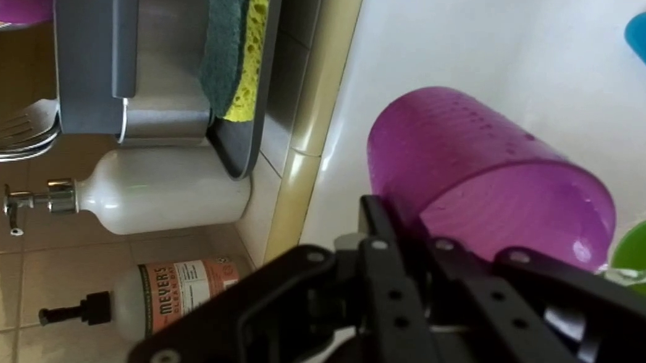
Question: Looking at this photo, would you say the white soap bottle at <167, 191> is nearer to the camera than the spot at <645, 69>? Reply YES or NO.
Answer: NO

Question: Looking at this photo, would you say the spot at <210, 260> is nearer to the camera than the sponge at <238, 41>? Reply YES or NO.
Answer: NO

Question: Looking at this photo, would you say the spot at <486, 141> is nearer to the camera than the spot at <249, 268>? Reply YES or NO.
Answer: YES

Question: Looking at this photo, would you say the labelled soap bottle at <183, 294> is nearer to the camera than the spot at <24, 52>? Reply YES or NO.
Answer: YES

